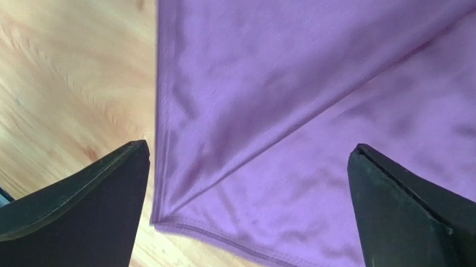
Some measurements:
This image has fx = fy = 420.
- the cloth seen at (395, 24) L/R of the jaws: Right.
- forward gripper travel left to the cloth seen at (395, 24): 9.7 centimeters.
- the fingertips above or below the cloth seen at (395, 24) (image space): Below.
